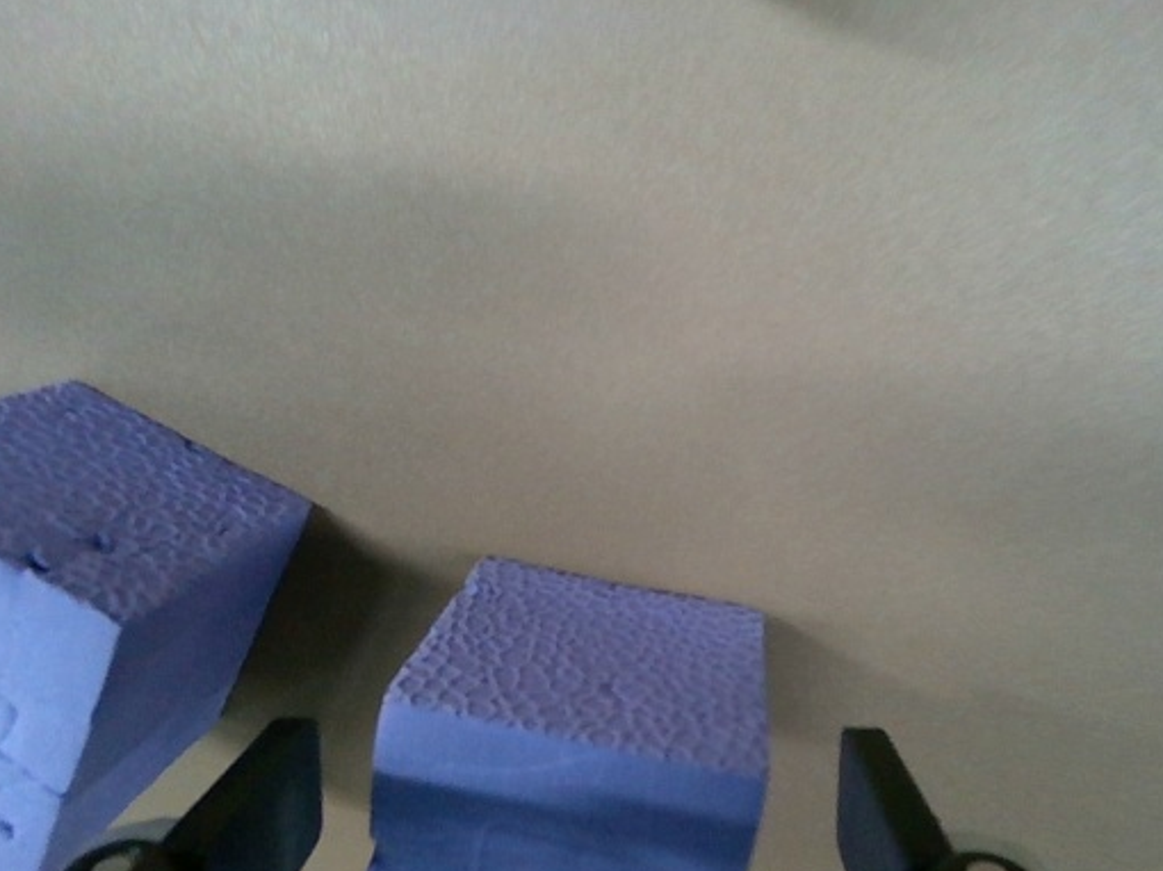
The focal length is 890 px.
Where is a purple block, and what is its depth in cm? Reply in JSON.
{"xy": [566, 803], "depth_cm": 13.1}
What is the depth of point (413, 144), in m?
0.17
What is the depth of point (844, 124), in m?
0.16
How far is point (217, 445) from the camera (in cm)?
18.8
